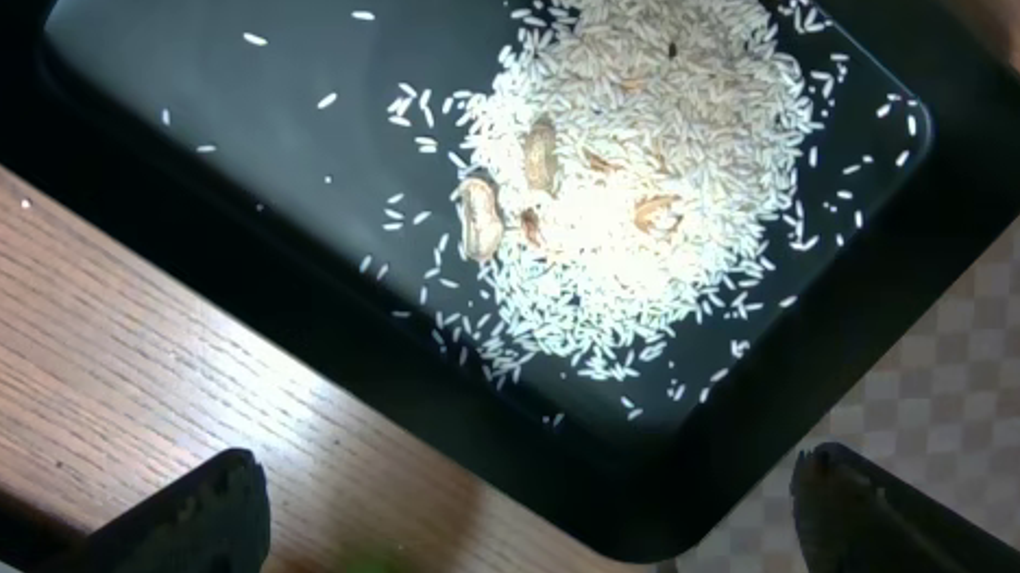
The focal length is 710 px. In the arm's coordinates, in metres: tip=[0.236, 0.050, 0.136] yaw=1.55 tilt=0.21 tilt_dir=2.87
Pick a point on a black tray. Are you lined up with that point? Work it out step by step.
Black tray: pixel (81, 5)
Where the gripper would land: (501, 227)
Offset right in the image ≈ -0.128 m
Offset up in the image ≈ 0.068 m
Image right, in the arm's axes = (cos(yaw), sin(yaw)) = (cos(1.55), sin(1.55)) = (0.021, 1.000)
Image up, in the arm's axes = (-sin(yaw), cos(yaw)) = (-1.000, 0.021)
Move = offset right × image right + offset up × image up = -0.128 × (0.021, 1.000) + 0.068 × (-1.000, 0.021) = (-0.071, -0.127) m
Goal = tip + move = (0.236, 0.050) + (-0.071, -0.127) = (0.165, -0.077) m
Length of the move = √((-0.071)² + (-0.127)²) = 0.145 m
Lined up (within 0.02 m)? 0.145 ≥ 0.02, so no
